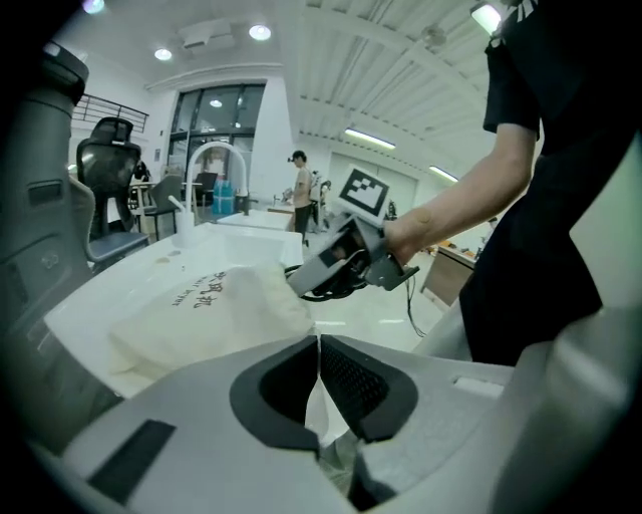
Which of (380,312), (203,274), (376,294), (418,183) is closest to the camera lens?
(203,274)

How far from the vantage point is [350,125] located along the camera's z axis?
2.735 meters

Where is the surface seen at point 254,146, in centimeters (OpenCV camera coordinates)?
(-185.7, -322.0, 354.1)

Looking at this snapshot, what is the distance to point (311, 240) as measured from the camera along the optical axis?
11.305ft

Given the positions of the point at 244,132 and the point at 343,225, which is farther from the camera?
the point at 244,132

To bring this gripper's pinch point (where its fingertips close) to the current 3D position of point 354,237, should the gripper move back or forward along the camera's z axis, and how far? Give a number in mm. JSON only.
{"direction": "forward", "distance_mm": 66}

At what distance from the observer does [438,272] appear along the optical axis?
5.971 feet

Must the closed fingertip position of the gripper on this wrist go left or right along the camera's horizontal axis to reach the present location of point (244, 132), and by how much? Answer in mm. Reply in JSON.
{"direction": "left", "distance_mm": 2221}

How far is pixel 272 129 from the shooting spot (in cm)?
341.6

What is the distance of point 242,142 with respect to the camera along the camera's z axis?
139.70 inches

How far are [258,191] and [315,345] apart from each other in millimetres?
4854

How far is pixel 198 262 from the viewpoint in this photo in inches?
16.80

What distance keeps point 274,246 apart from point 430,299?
92.45 inches

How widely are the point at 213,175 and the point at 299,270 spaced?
310.6cm

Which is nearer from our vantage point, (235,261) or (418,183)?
(235,261)

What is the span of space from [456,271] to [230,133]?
20.156 feet

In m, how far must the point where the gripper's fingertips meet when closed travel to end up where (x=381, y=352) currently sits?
0.045

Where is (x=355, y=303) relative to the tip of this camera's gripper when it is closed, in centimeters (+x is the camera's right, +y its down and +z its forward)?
(40.7, 46.2, 158.5)

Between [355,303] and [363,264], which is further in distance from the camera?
[355,303]

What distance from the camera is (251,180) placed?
393.5 cm

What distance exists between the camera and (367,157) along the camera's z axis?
4.120m

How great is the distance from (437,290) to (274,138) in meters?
5.173

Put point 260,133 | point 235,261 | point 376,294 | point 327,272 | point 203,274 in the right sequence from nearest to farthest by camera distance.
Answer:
point 327,272
point 203,274
point 235,261
point 376,294
point 260,133

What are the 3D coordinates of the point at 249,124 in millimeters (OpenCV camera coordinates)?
(-2061, -3938, 3355)

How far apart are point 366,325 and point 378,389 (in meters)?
1.544

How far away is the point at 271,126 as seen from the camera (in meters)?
3.385

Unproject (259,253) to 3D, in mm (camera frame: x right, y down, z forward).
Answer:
(-263, -25, 636)
